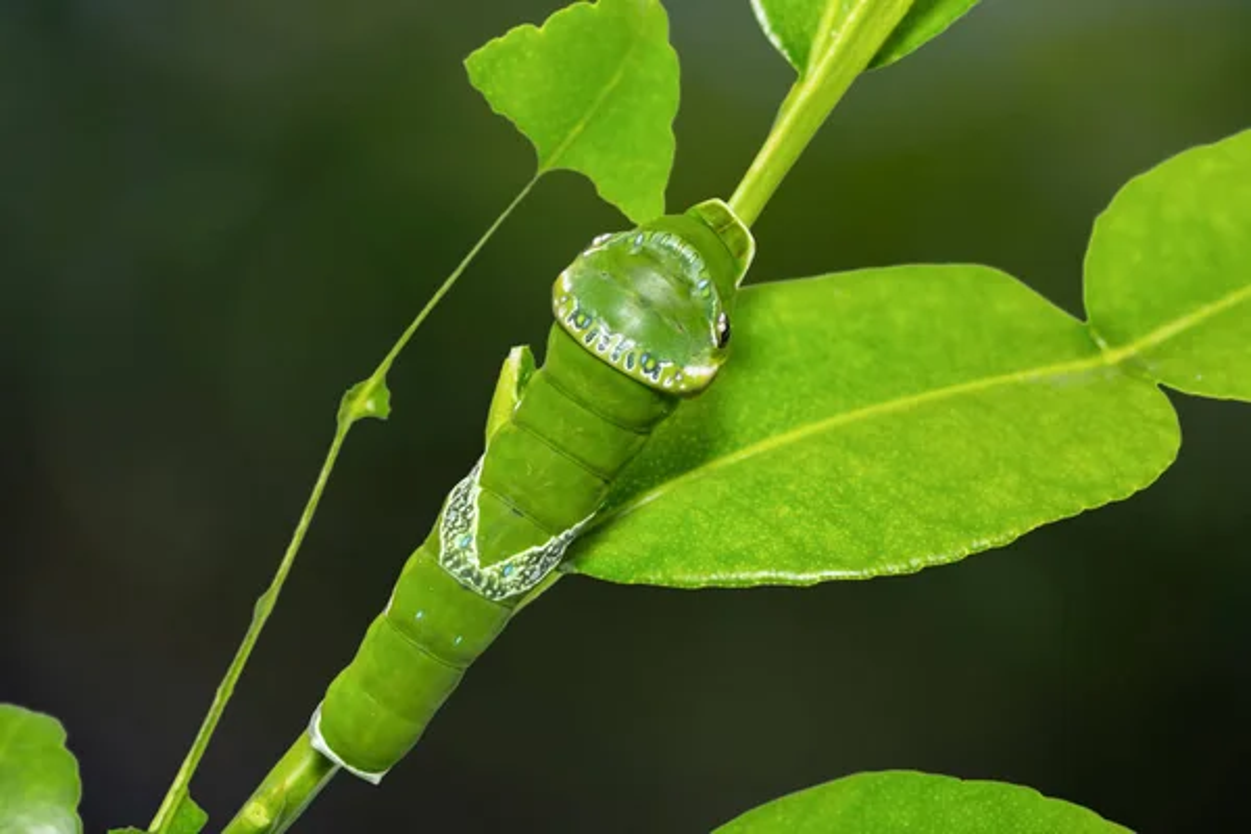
what depth is the large green leaf @ [878, 434] at
(Unit: inches) Round it.
Answer:
4
Determine whether the large green leaf @ [878, 434] is wider than 1.2 inches.
Answer:
No
